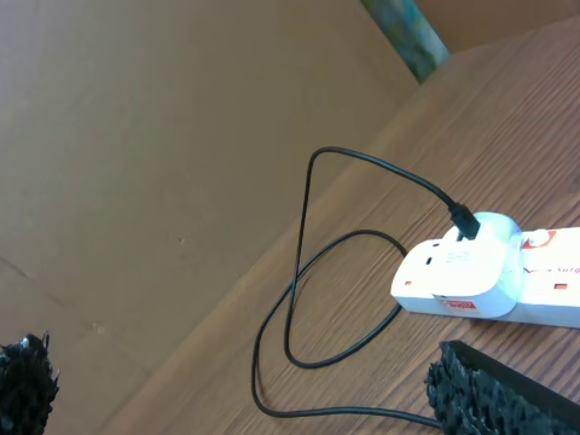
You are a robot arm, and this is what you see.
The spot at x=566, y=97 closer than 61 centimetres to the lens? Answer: Yes
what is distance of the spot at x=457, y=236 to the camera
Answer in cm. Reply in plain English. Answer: Depth: 28.8 centimetres.
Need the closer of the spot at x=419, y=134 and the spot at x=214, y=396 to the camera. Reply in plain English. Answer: The spot at x=214, y=396.
